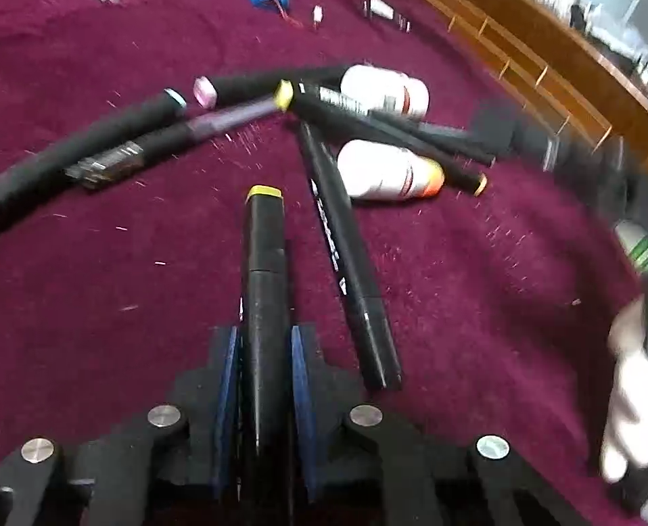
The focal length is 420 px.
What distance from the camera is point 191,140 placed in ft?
0.634

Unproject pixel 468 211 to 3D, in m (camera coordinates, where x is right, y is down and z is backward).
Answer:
(0.094, -0.032, -0.258)

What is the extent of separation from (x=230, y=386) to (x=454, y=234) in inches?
7.21

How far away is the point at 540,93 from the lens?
83.9 cm

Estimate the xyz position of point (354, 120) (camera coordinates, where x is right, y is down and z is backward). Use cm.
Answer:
(1.8, -7.9, -22.2)

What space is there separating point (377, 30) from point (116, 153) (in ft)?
1.104

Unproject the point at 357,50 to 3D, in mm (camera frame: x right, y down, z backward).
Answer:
(35, -188, -340)

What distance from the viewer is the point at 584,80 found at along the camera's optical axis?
2.441ft

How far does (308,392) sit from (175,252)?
0.096 metres

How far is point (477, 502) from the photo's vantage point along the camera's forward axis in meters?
0.060

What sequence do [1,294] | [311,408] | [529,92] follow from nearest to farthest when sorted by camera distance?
[311,408] < [1,294] < [529,92]

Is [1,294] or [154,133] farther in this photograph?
[154,133]

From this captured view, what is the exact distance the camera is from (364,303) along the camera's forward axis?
16.8cm

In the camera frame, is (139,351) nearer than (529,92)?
Yes

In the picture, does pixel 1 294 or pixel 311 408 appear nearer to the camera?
pixel 311 408

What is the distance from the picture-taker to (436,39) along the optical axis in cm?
42.3

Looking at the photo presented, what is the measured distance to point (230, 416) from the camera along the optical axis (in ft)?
0.271

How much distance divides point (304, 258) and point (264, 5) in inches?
10.77

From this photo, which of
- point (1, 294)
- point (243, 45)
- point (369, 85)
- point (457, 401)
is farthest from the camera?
point (243, 45)

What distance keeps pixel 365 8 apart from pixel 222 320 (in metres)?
0.414

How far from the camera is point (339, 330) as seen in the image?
0.172 meters

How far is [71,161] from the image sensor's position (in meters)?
0.148

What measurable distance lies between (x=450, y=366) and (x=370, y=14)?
39.3 cm
